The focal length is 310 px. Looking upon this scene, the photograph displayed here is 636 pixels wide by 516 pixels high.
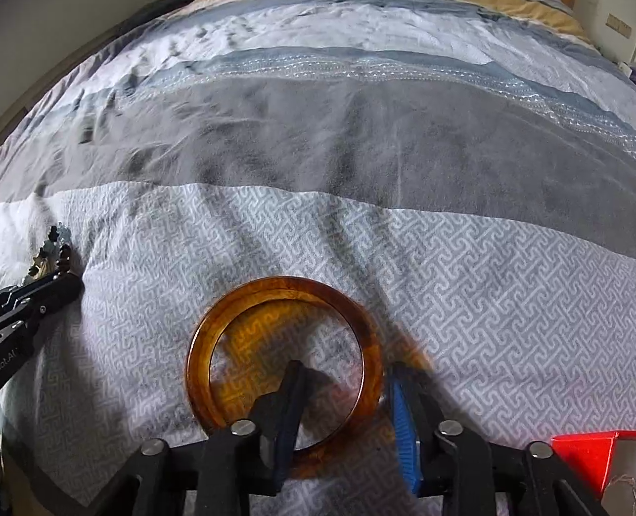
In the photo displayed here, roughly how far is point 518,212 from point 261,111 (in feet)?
0.583

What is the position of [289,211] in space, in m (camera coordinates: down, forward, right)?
(-0.022, 0.140, -0.013)

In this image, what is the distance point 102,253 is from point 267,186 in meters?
0.104

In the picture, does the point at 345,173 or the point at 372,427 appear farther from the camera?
the point at 345,173

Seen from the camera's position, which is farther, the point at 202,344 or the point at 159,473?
the point at 202,344

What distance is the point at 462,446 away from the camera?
0.192 feet

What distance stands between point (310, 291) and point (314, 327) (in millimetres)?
14

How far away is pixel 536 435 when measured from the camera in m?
0.074

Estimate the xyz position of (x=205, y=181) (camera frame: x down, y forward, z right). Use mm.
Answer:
(-44, 160, -63)

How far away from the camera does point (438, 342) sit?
3.95 inches

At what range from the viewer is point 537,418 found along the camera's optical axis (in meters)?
0.078

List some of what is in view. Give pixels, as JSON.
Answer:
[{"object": "bracelet", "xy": [56, 248]}, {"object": "red box", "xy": [587, 456]}, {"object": "amber bangle", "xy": [237, 309]}]

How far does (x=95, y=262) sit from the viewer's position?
143mm

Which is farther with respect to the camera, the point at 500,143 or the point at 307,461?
the point at 500,143

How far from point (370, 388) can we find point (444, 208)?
0.286 feet

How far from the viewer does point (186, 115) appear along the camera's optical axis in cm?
21.7

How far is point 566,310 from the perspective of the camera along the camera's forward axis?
3.79 inches

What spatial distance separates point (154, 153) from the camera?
18.6 centimetres
